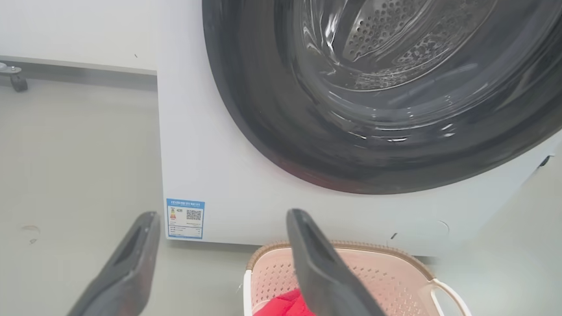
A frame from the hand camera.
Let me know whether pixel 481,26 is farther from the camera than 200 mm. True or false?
true
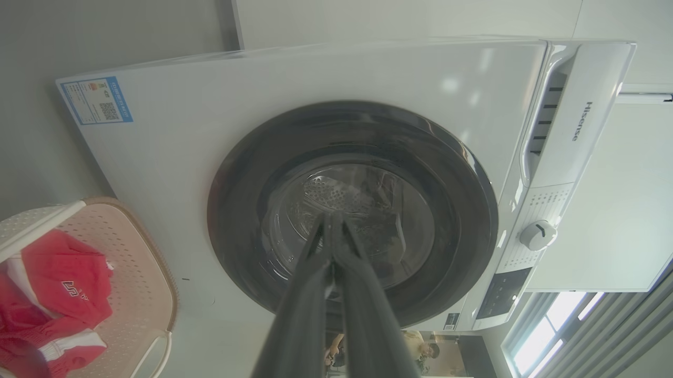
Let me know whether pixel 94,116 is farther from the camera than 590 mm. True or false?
false
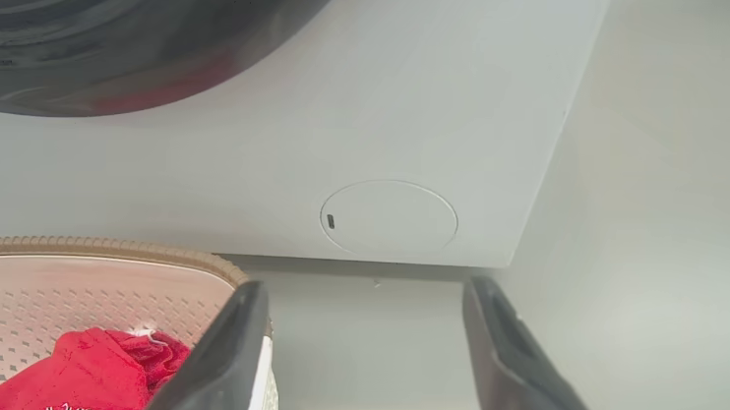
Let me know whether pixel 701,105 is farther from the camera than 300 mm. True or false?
true
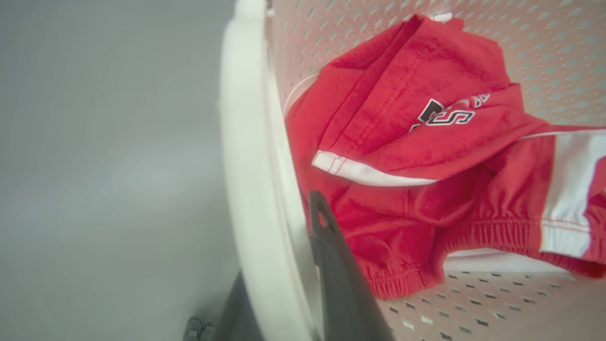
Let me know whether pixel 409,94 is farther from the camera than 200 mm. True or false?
false
